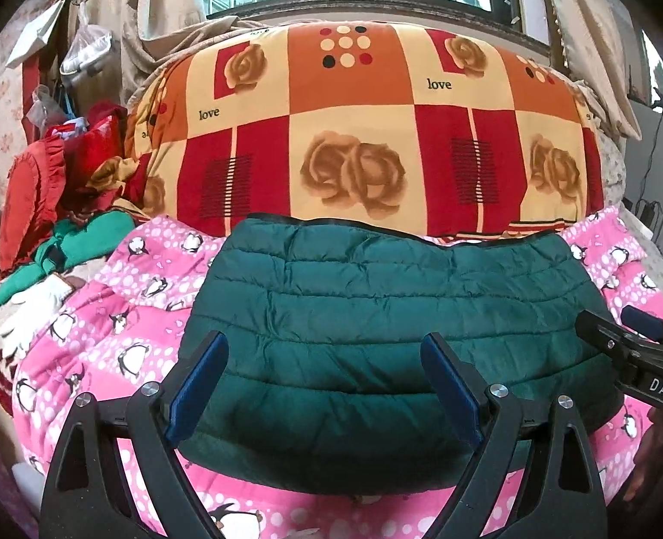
Of the dark green quilted puffer jacket at (393, 287) and the pink penguin blanket at (126, 322), the one sitting further away is the pink penguin blanket.
The camera sees the thick folded quilt at (371, 128) at a depth of 47.0 centimetres.
In the real scene, the dark green quilted puffer jacket at (393, 287) and the pink penguin blanket at (126, 322) are separated by 38.8 centimetres, point to point.
The z-distance from the camera to the spot at pixel (118, 217) is 42.4 centimetres.
Of the spot at pixel (159, 394) and the spot at pixel (428, 219), the camera is closer to the spot at pixel (159, 394).
